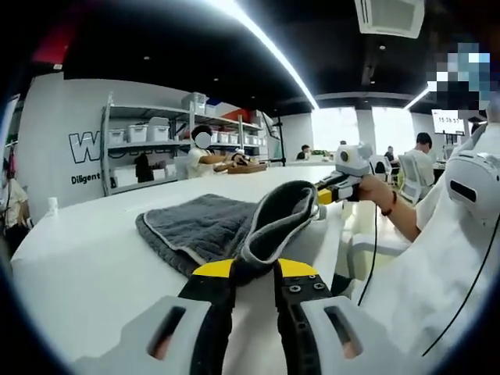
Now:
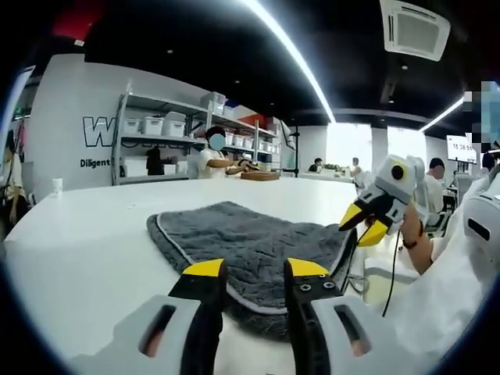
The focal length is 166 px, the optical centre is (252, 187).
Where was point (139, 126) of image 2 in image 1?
[124, 136]
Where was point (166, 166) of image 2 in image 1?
[155, 172]
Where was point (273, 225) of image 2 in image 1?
[250, 209]
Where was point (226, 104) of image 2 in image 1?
[208, 103]
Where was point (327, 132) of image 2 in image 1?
[312, 119]
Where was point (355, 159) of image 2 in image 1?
[342, 142]
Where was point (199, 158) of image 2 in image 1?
[187, 158]
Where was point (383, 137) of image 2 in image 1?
[369, 117]
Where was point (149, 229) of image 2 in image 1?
[137, 226]
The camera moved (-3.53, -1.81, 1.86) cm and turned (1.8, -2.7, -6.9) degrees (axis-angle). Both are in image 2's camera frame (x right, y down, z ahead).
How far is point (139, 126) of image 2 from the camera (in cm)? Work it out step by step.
Match in image 1: (124, 136)
Lens distortion: too large to triangulate
Depth: about 183.5 cm
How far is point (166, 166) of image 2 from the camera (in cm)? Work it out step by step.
Match in image 1: (155, 172)
Lens distortion: too large to triangulate
Depth: about 240.7 cm
